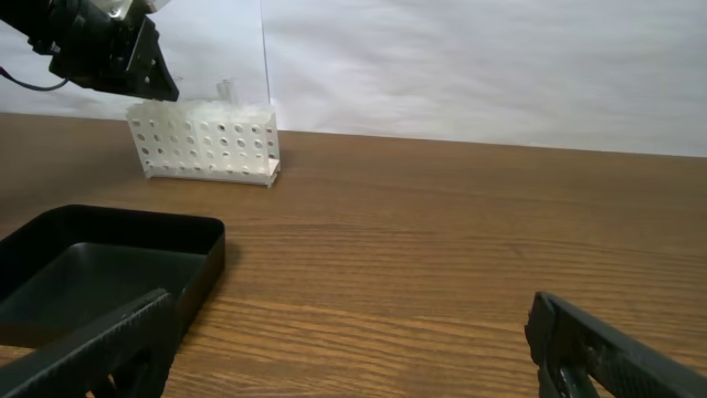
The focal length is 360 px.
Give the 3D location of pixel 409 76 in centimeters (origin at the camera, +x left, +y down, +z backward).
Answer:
(-9.1, -19.9, -57.3)

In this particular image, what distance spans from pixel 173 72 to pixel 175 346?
2.056ft

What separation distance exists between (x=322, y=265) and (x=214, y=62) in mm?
425

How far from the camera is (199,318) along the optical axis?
30.1cm

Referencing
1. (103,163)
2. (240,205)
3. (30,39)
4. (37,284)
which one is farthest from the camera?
(103,163)

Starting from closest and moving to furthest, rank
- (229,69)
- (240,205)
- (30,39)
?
(30,39) < (240,205) < (229,69)

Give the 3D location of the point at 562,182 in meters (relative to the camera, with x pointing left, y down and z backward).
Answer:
(-0.299, -0.028, -0.511)

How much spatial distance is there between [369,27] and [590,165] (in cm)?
40.2

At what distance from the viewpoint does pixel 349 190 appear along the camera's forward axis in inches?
18.84

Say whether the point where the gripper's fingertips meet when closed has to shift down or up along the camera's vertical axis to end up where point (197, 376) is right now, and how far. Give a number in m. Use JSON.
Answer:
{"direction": "down", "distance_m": 0.094}

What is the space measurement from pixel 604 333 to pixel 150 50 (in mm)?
441

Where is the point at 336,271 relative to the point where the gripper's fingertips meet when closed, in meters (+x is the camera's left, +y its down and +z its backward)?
(0.015, 0.036, -0.253)

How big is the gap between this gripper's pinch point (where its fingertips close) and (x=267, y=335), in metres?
0.21

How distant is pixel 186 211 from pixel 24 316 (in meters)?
0.17

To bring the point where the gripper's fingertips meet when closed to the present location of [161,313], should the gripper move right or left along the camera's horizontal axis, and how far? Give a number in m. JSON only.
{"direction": "left", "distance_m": 0.049}

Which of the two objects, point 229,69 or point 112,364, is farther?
point 229,69

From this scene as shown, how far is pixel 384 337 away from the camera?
0.29 metres

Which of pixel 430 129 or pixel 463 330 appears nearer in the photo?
pixel 463 330

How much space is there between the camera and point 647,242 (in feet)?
1.32

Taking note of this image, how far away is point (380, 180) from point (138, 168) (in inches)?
13.60

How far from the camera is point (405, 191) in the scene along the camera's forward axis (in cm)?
47.9

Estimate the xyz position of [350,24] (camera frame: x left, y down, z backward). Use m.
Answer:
(0.002, -0.268, -0.543)

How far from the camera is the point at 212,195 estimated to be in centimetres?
46.1

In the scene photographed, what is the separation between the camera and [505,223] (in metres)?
0.42

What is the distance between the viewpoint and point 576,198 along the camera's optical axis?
477 millimetres

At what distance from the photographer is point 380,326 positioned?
299mm

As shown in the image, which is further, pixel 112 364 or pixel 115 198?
pixel 115 198
